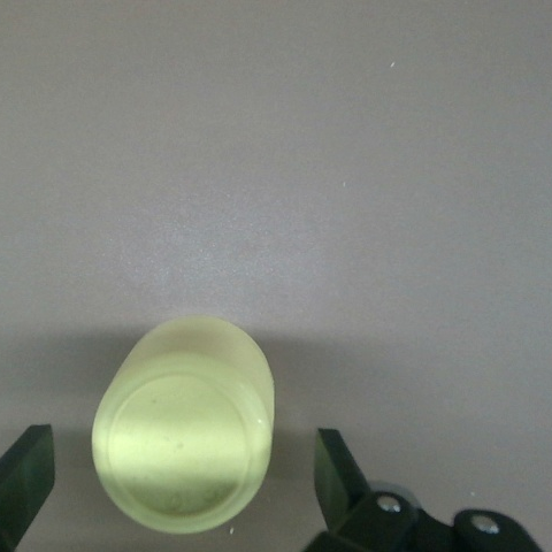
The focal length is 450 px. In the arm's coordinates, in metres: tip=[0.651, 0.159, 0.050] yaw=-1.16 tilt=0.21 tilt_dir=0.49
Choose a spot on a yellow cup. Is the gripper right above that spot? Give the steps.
Yellow cup: pixel (183, 430)
Going straight down, the gripper lands at: (188, 439)
Error right in the image ≈ 0.001 m
Error up in the image ≈ 0.010 m
Image right, in the arm's axes = (cos(yaw), sin(yaw)) = (cos(-1.16), sin(-1.16)) = (0.399, -0.917)
Image up, in the arm's axes = (-sin(yaw), cos(yaw)) = (0.917, 0.399)
Move = error right × image right + error up × image up = 0.001 × (0.399, -0.917) + 0.010 × (0.917, 0.399) = (0.010, 0.003) m
Goal = tip + move = (0.651, 0.159) + (0.010, 0.003) = (0.661, 0.162) m
Distance to move = √(0.010² + 0.003²) = 0.010 m
Lined up (within 0.02 m)? 0.010 < 0.02, so yes
